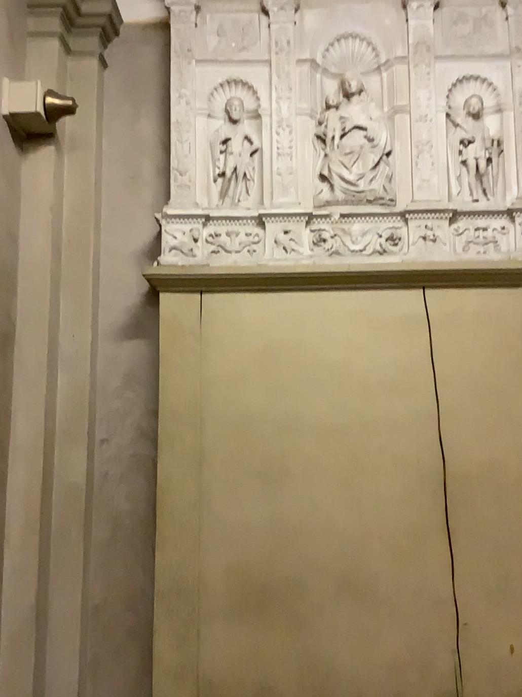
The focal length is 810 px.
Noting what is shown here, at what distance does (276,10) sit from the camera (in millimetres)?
4672

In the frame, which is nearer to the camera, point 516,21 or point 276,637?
point 276,637

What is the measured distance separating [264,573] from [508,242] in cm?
216

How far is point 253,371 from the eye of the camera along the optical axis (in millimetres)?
4279

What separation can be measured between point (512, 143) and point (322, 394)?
1.75 meters

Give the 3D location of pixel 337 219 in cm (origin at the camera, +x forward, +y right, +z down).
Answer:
(442, 42, -71)

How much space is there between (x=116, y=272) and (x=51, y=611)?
183cm

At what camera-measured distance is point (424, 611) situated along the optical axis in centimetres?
404

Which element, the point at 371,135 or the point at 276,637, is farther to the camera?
the point at 371,135

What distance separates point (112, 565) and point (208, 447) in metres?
0.84

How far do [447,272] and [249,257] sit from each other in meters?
1.06

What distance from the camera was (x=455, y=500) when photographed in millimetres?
4118

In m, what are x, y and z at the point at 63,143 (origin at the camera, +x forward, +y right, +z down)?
(4.56, -1.11, -1.15)

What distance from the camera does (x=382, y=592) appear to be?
13.3 ft

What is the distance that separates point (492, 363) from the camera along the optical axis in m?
4.22

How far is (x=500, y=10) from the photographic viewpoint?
4622 millimetres

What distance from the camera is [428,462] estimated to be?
416 cm

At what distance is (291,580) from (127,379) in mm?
1420

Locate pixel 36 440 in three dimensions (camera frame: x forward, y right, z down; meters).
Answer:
(4.25, -1.16, 0.47)

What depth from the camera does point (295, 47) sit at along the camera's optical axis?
4.62m
